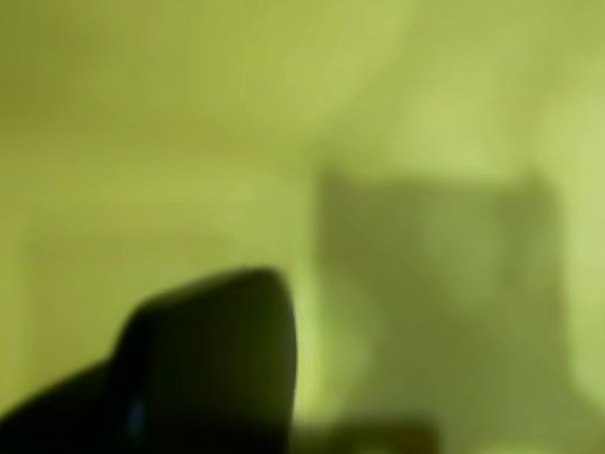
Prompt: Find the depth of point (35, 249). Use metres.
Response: 0.150

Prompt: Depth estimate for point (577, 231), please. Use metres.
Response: 0.126

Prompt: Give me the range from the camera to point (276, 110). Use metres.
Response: 0.149

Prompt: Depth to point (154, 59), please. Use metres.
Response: 0.159

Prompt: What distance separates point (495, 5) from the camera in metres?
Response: 0.147

